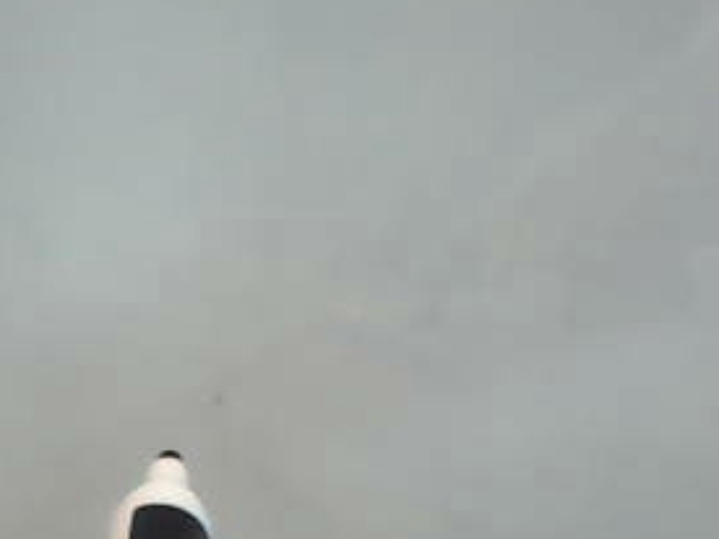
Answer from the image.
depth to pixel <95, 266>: 25.3 centimetres
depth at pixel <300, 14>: 21.1 centimetres
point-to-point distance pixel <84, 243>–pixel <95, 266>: 0.6 centimetres
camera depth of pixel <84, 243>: 25.3 centimetres
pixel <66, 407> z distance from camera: 27.0 centimetres
